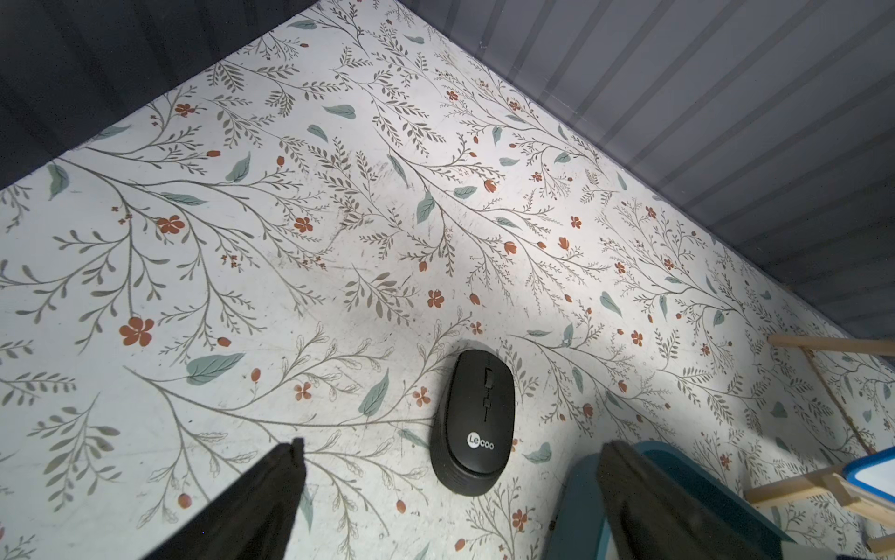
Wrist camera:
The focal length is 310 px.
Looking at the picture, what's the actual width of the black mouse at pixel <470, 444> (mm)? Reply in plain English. Maybe 59 mm.
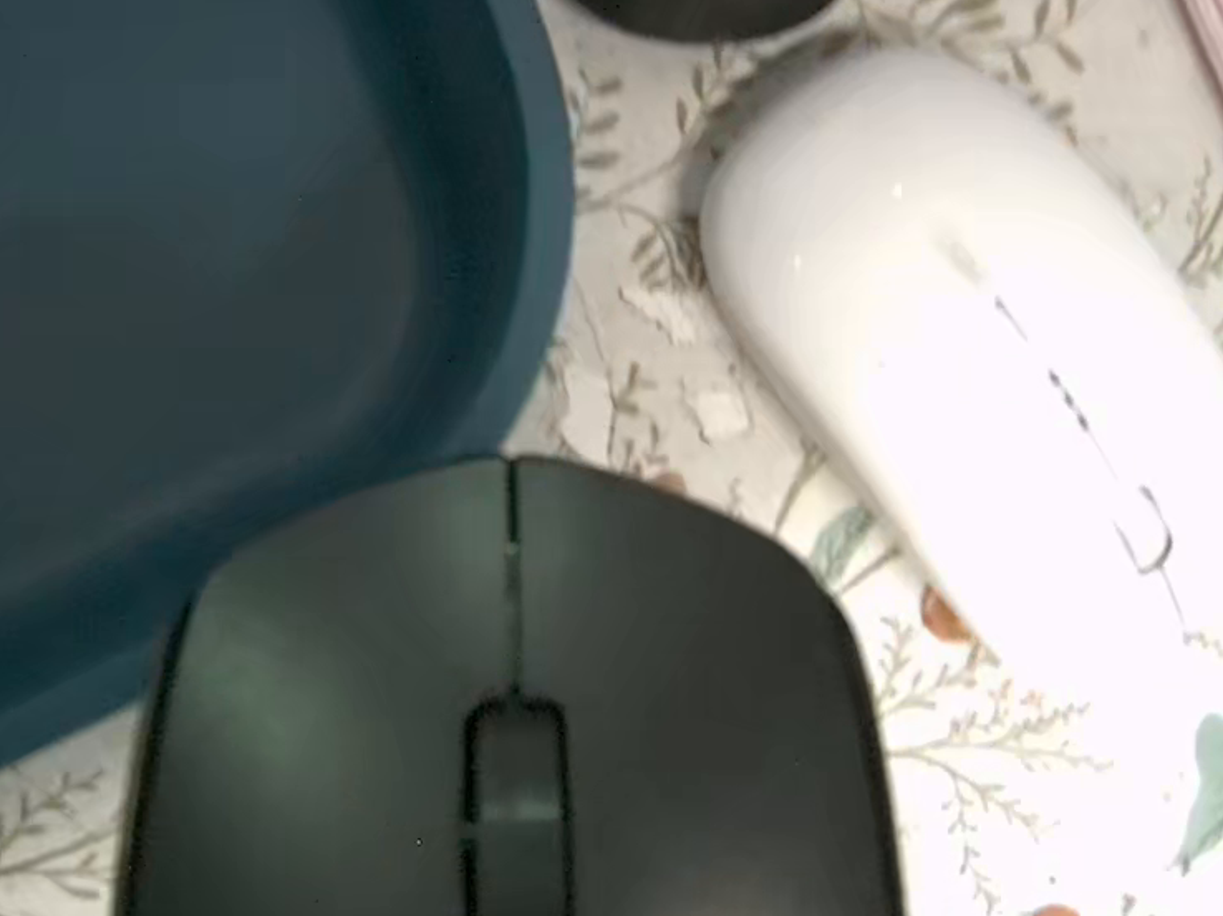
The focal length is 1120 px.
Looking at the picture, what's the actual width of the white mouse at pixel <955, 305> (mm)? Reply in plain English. Maybe 56 mm.
